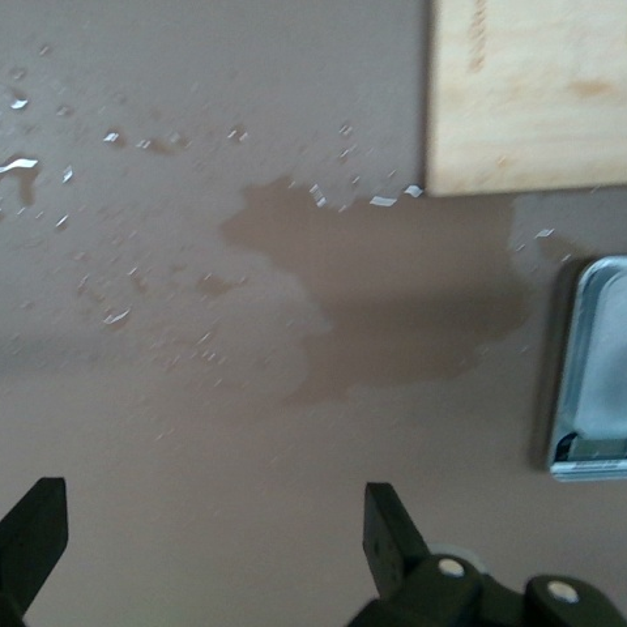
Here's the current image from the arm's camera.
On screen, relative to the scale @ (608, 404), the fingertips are lower.
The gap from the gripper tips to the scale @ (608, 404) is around 16 inches.
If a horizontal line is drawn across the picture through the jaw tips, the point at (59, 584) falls below it.
